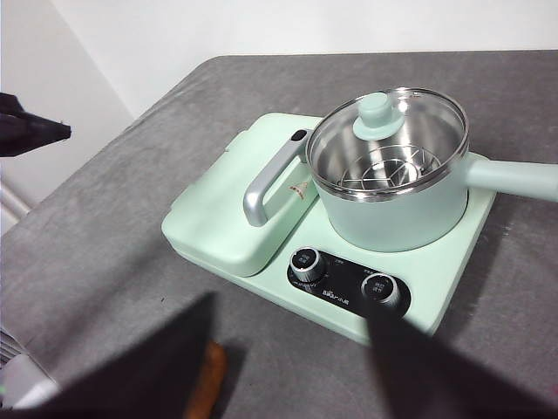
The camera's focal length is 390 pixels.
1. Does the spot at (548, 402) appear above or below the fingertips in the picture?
Below.
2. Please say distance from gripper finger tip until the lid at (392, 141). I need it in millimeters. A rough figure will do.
304 mm.
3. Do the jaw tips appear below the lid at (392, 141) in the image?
Yes.
